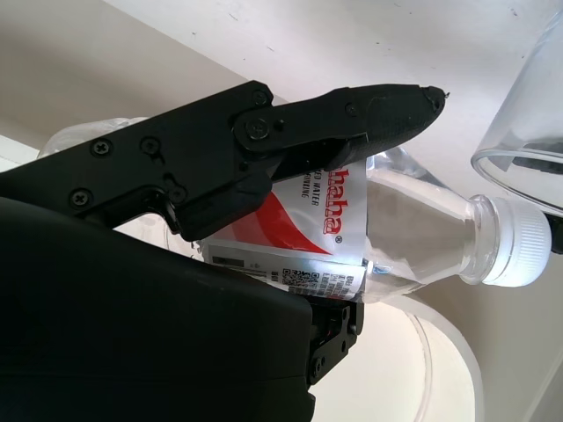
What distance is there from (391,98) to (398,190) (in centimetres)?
2.9

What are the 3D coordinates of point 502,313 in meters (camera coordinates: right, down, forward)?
(0.464, 0.220, 0.744)

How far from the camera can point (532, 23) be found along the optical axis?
0.169 meters

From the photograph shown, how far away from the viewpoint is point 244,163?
0.077m

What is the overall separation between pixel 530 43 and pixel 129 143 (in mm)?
212

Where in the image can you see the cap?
(519, 251)

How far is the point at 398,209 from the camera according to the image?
0.106 meters

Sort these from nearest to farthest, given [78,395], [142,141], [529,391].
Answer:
[78,395] < [142,141] < [529,391]

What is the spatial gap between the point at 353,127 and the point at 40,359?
2.95 inches

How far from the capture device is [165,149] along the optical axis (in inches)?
2.81

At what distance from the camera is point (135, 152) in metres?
0.069

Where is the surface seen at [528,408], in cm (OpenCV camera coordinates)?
(49.5, 40.7, 71.0)

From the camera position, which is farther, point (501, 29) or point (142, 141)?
point (501, 29)

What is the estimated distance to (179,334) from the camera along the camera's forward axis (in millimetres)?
60

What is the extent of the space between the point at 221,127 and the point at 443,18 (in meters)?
0.179

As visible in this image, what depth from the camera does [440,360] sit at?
75.3 cm

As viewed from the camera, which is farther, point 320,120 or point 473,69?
point 473,69

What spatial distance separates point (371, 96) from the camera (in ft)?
0.291
